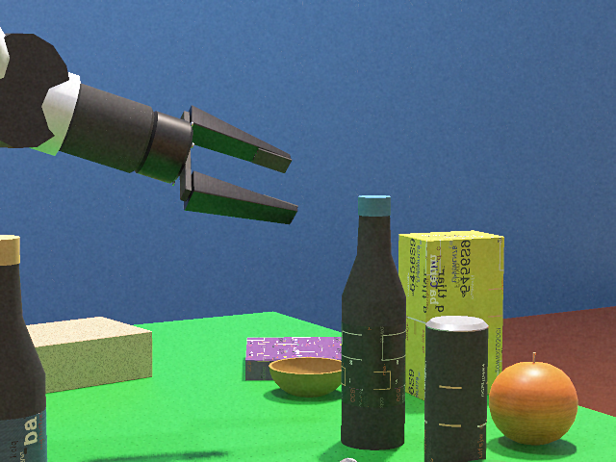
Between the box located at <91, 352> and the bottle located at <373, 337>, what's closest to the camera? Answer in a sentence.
In the comparison between the box located at <91, 352> and the bottle located at <373, 337>, the closer to the camera is the bottle.

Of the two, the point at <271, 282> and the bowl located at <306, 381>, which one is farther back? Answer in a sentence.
When the point at <271, 282> and the bowl located at <306, 381> are compared by camera distance, the farther is the point at <271, 282>.

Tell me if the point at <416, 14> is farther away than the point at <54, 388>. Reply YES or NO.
YES

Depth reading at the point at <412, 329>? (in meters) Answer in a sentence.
Along the camera's viewing axis, the point at <412, 329> is 1.38 meters out.

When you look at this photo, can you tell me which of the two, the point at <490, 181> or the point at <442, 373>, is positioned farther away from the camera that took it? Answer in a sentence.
Checking the point at <490, 181> against the point at <442, 373>, the farther from the camera turns out to be the point at <490, 181>.

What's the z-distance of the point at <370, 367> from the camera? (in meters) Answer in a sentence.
From the viewpoint of this photo, the point at <370, 367> is 1.17 meters away.

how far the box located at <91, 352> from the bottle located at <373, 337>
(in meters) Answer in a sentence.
Taking depth into account, the box located at <91, 352> and the bottle located at <373, 337> are 0.40 meters apart.

